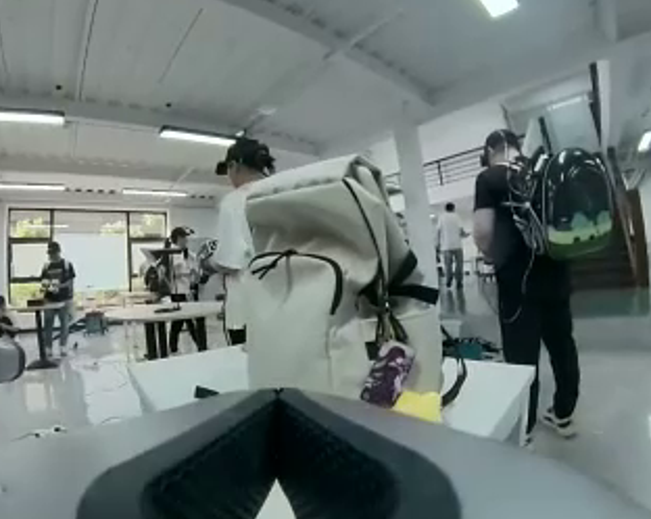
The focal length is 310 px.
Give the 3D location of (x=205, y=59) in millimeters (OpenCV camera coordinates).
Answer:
(-1021, -1771, 2317)

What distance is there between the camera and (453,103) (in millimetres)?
3225

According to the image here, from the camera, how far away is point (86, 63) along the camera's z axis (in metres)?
1.942

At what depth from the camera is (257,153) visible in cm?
131.2

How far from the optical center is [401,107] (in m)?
3.621

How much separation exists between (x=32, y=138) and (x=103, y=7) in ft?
8.224

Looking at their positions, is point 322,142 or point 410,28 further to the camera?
point 322,142

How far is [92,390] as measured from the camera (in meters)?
2.277

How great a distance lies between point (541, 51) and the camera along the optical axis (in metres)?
2.481

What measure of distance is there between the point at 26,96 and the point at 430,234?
15.016ft

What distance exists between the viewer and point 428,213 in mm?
3539

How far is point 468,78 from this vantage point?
304.3cm

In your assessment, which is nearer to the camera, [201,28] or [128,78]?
[201,28]

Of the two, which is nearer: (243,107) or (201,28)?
(201,28)

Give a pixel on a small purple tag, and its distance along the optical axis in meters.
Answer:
(387, 372), 0.402 meters

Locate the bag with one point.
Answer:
[316,269]

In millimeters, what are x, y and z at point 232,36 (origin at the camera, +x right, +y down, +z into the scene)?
(-704, -1797, 2092)

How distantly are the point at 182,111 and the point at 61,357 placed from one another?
134.37 inches

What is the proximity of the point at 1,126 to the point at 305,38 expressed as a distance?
3.574 metres
